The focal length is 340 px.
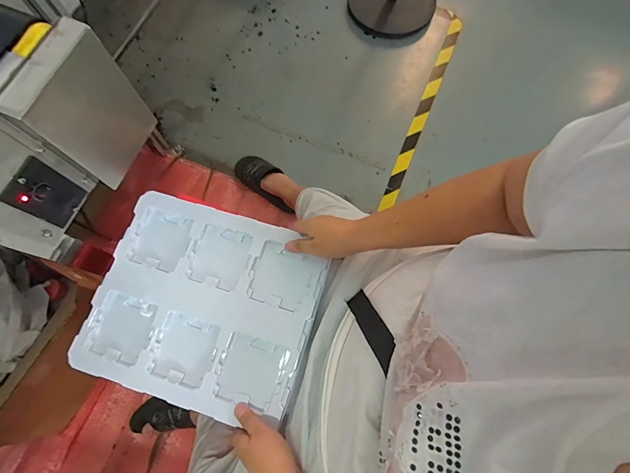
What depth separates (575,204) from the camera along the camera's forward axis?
0.536 feet

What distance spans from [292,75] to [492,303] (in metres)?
1.254

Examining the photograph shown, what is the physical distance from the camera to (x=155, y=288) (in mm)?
515

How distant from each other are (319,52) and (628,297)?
1351mm

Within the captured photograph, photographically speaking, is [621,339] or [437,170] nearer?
[621,339]

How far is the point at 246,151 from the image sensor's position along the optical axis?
45.62 inches

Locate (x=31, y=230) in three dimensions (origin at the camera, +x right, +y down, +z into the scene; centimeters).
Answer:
(-34.6, -0.7, 42.1)

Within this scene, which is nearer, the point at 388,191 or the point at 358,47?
the point at 388,191

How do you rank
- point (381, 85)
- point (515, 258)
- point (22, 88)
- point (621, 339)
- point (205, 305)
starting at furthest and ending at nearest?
point (381, 85)
point (205, 305)
point (22, 88)
point (515, 258)
point (621, 339)

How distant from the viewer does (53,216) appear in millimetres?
441

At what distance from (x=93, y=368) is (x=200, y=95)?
1.035 metres

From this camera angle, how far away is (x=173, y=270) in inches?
20.63

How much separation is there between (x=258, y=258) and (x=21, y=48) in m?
0.353

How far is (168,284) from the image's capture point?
20.34 inches

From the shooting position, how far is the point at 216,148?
1.173m

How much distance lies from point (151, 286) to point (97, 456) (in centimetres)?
72.9

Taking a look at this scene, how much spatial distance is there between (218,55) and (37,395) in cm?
118.8

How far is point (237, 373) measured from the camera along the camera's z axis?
486 millimetres

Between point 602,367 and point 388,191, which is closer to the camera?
point 602,367

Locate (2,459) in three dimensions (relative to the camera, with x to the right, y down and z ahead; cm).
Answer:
(-80.4, 57.4, 88.7)

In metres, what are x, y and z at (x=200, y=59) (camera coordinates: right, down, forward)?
(-0.427, -0.660, 1.287)

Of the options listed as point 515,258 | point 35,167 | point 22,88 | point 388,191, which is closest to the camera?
point 515,258

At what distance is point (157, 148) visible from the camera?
1070 millimetres
